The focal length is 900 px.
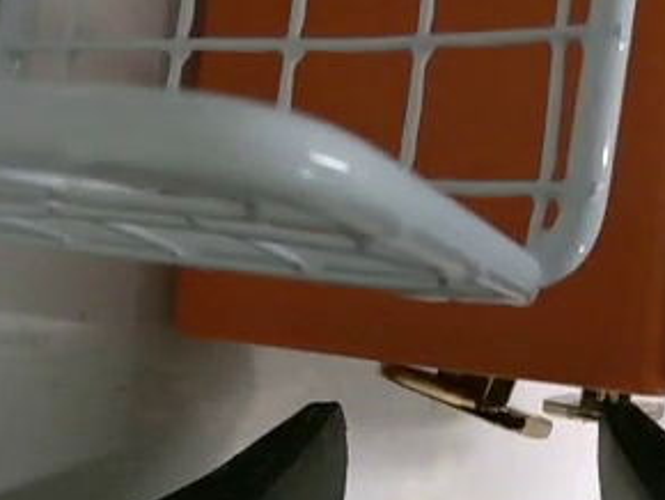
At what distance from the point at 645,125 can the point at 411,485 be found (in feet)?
0.460

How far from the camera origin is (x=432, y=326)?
0.110 metres

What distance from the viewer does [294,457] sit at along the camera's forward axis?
118mm

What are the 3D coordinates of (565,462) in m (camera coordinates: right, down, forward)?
(0.089, 0.082, 0.333)

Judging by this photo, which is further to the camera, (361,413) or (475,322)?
(361,413)

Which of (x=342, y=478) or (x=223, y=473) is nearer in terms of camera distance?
(x=223, y=473)

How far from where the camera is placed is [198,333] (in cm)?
13.0

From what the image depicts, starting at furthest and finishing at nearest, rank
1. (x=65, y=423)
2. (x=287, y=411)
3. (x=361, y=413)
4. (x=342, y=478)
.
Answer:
(x=361, y=413) → (x=287, y=411) → (x=342, y=478) → (x=65, y=423)

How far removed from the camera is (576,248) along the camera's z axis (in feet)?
0.238

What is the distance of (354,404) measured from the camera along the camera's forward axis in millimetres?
189

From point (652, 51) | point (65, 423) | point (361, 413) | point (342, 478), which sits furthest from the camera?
point (361, 413)

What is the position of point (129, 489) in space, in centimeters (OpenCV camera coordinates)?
(-2.9, 3.5, 13.5)

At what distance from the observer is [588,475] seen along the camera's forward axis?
0.367 metres

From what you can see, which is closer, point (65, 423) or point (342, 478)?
point (65, 423)

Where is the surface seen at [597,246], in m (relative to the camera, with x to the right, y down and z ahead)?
(0.030, -0.001, 0.099)

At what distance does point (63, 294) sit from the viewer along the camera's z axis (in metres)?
0.123

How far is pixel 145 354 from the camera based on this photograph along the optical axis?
0.137 metres

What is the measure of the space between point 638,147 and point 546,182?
2.8 cm

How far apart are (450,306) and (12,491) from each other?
0.059 meters

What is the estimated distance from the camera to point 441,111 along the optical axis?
11.0 cm

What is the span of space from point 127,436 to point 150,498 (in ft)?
0.037

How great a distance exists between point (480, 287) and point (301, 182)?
0.029 m
